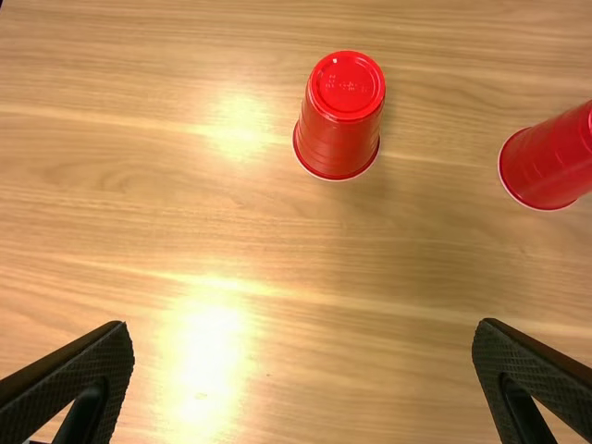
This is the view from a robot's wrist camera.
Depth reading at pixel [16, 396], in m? 0.06 m.
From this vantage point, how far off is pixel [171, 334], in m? 0.37 m.
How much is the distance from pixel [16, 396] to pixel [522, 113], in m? 0.48 m.
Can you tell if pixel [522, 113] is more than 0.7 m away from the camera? No.
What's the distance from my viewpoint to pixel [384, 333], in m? 0.36 m.
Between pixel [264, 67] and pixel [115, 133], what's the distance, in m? 0.18 m.
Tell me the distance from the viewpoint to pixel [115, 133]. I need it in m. 0.40 m.
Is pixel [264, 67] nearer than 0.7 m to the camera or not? Yes.
